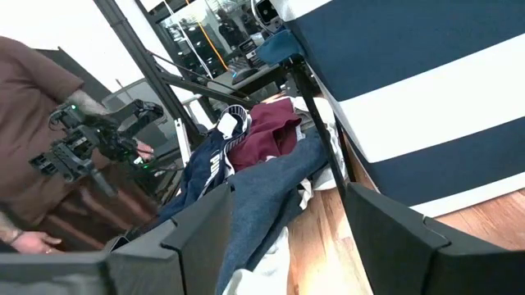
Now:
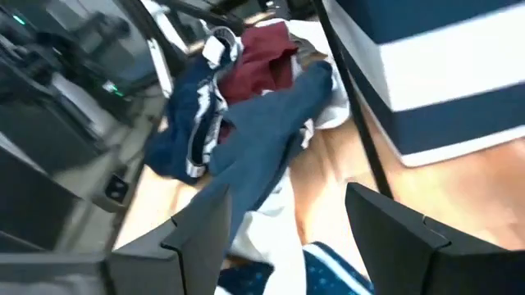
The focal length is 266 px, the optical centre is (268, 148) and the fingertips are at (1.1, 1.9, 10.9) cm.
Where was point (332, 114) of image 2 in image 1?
[330, 175]
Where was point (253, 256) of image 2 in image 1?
out of view
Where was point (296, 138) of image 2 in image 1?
[293, 197]
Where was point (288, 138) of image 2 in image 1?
[283, 196]
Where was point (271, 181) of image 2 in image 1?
[264, 238]
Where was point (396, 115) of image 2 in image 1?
[373, 166]
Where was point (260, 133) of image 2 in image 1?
[256, 192]
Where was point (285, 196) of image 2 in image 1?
[281, 257]
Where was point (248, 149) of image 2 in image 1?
[243, 207]
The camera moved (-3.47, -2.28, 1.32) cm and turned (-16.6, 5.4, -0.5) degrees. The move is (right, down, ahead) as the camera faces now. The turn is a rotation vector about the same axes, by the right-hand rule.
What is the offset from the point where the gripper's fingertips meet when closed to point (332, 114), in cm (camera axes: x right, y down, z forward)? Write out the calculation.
Same point in image 1: (330, 175)
Lens distortion: small
With the camera's turn undone = (330, 175) rotated by (16.6, -5.4, 0.5) degrees = (305, 98)
Shift in x = 305 - 332 = -27 px
Pixels from centre = 305 - 268 = 37 px
Depth = (focal length · move right - pixels from centre · move ahead) / shift = (266 · (-3.47) - 37 · 1.32) / (-27) = (-923.02 - 48.84) / (-27) = -971.86 / (-27) = 36.0 cm
Right of the camera = (x - centre x) · depth / focal length = (332 - 268) · 36.0 / 266 = 8.7 cm
Down from the camera = (y - centre y) · depth / focal length = (114 - 148) · 36.0 / 266 = -4.6 cm
From the fingertips = (right, down, depth) - fingertips = (8.7, -4.6, 36.0) - (1.1, 1.9, 10.9) = (7.6, -6.5, 25.1) cm
If I closed now, would that point be between the fingertips? no
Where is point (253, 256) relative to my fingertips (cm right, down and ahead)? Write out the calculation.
Same point in image 1: out of view, so can't triangulate
Estimated depth ≈ 25.8 cm
Right of the camera = (x - centre x) · depth / focal length = (253 - 268) · 25.8 / 266 = -1.5 cm
Down from the camera = (y - centre y) · depth / focal length = (256 - 148) · 25.8 / 266 = 10.5 cm
From the fingertips = (right, down, depth) - fingertips = (-1.5, 10.5, 25.8) - (1.1, 1.9, 10.9) = (-2.6, 8.6, 14.9) cm
If I closed now, would that point be between the fingertips? no
